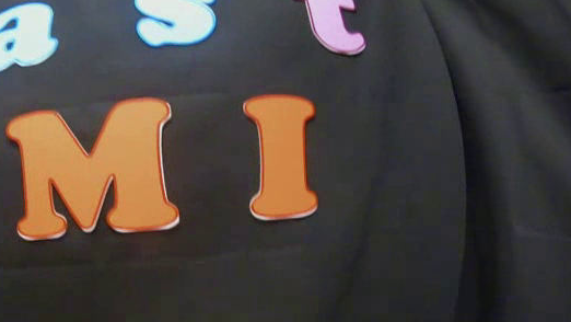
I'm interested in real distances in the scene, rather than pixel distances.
As the crow flies, the point at (383, 229) to the point at (419, 121) is 0.36 m.
Measured from the camera, the point at (34, 146) is 0.67 m away.
From where the picture was taken, the point at (419, 121) is about 0.96 m away.
A string stretched from the point at (34, 146) to the point at (95, 80) would measure 0.23 m.
The depth of the point at (232, 180) is 0.82 m.
In camera coordinates, the point at (316, 188) has a depth of 0.89 m.
In this image, the depth of the point at (345, 274) is roughly 0.89 m.
Of the two, the point at (383, 229) and the point at (95, 80), the one nearest the camera is the point at (95, 80).
